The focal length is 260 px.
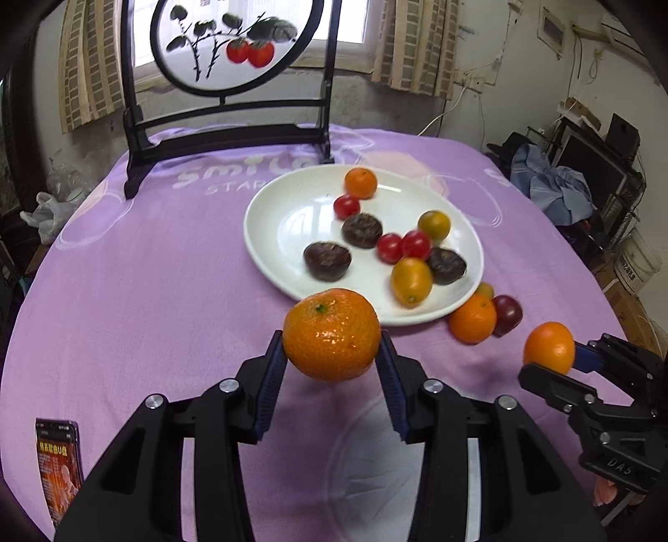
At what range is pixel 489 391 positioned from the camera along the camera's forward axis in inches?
6.89

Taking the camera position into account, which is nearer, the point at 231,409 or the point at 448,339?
the point at 231,409

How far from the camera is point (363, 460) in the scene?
14.0 centimetres

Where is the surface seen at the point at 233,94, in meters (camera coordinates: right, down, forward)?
(-0.151, -0.282, 0.308)

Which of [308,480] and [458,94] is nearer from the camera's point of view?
[308,480]

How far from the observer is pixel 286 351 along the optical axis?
0.106 meters

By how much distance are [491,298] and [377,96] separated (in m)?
1.011

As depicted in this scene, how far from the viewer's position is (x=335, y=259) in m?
0.222

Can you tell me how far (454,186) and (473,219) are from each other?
0.088 meters

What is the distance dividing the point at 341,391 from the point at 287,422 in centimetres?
4.6

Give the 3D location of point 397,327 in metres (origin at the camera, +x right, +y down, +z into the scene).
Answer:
(0.059, 0.046, 0.213)

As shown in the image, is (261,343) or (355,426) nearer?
(355,426)

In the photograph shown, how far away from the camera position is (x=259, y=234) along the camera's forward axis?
245 mm

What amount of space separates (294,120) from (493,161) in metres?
1.024

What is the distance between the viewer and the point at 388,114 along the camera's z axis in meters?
0.943

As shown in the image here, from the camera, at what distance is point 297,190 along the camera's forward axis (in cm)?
31.1

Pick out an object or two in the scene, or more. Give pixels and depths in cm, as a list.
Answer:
- purple cloth [167,271]: 22.5 cm
- mandarin [332,334]: 9.7 cm

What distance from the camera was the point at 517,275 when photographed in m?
0.270
